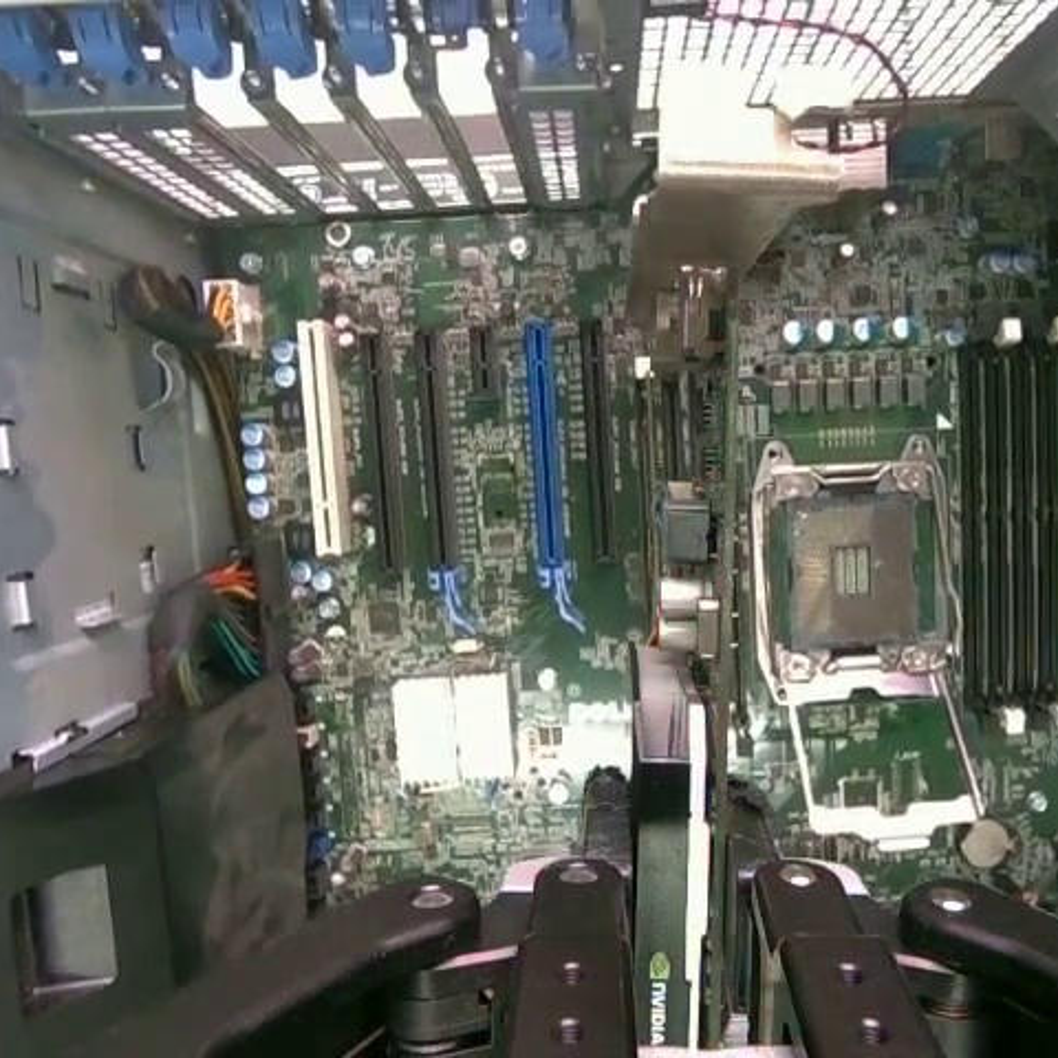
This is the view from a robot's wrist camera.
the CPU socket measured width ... 0.077 m
